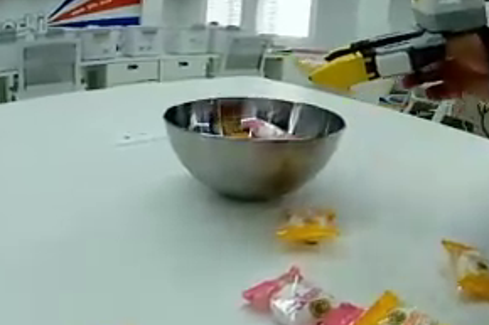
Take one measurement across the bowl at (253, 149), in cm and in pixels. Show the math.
Physical span ≈ 15.6 cm
Opposite edges: (174, 149), (334, 149)
Span in pixels = 334 - 174 = 160 px
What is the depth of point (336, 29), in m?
4.291
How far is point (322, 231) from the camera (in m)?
0.306
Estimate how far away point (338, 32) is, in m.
4.280
